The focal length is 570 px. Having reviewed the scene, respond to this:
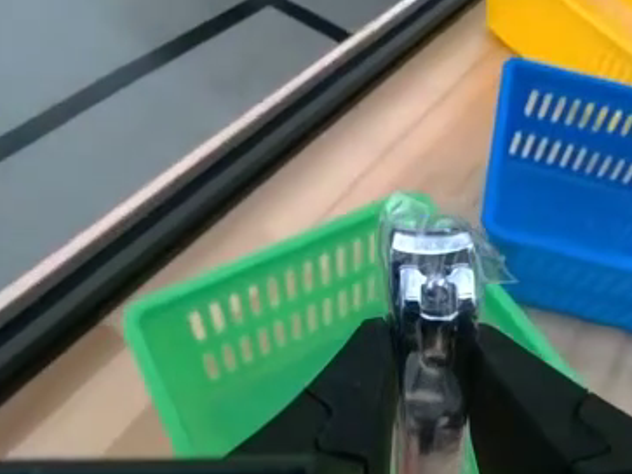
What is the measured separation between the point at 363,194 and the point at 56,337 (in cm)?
14.5

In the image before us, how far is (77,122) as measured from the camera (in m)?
1.491

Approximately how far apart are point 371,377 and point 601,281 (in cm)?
16.0

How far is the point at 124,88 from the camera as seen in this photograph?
1.573m

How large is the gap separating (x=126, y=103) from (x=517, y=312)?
1514mm

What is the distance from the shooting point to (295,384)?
21.7 centimetres

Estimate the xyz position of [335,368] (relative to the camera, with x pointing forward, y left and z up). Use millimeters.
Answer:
(84, -3, -20)

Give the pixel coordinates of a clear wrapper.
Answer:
(425, 276)

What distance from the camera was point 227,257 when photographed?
0.253 metres

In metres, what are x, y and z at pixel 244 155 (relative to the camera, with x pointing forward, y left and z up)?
(0.265, 0.032, 0.037)

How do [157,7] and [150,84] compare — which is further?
[157,7]

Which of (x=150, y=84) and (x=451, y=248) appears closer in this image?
(x=451, y=248)

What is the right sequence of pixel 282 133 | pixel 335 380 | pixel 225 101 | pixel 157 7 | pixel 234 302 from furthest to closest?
1. pixel 157 7
2. pixel 225 101
3. pixel 282 133
4. pixel 234 302
5. pixel 335 380

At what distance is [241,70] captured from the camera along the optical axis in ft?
5.381

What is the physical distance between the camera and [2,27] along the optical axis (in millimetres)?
1702

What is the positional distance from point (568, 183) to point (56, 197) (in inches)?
50.63

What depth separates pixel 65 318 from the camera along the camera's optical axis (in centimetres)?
21.5

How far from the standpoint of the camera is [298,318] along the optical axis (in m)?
0.212
